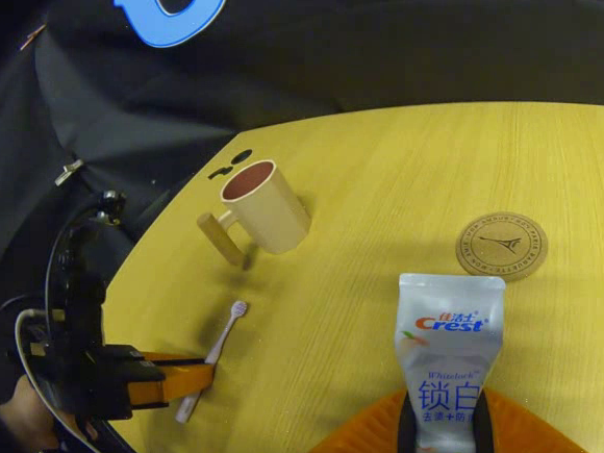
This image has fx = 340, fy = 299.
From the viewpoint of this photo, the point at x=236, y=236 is 0.513 m away.
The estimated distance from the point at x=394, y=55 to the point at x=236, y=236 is 0.407 m.
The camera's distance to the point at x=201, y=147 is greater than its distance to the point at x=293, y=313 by 0.541 m.
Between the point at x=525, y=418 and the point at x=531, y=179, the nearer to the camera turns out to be the point at x=525, y=418.
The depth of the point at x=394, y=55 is 0.473 m.
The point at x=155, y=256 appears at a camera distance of 0.634 m.
